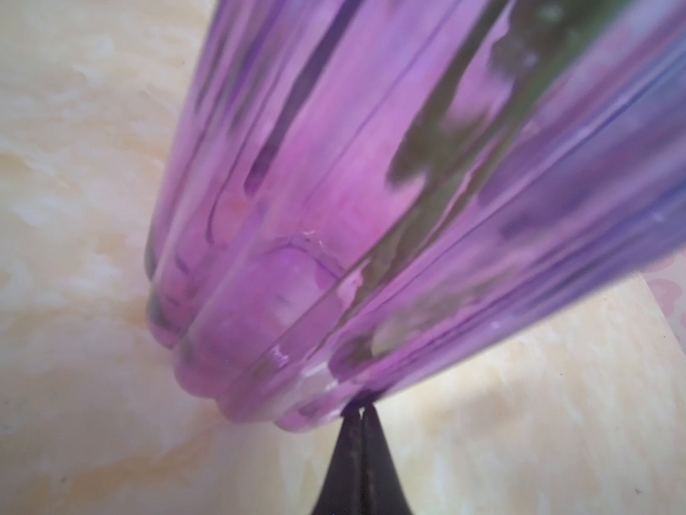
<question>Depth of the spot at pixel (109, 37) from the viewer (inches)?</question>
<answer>6.2 in, roughly.</answer>
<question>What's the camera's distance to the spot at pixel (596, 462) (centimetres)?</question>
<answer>Close to 20.9 cm.</answer>
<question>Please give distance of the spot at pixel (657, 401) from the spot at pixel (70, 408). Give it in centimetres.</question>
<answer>Estimated: 48.9 cm.</answer>
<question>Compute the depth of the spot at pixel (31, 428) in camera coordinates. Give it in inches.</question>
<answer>It's roughly 3.6 in from the lens.</answer>
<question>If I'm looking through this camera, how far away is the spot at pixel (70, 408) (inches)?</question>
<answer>About 3.9 in.</answer>
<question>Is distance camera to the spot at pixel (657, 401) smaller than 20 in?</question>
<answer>Yes.</answer>
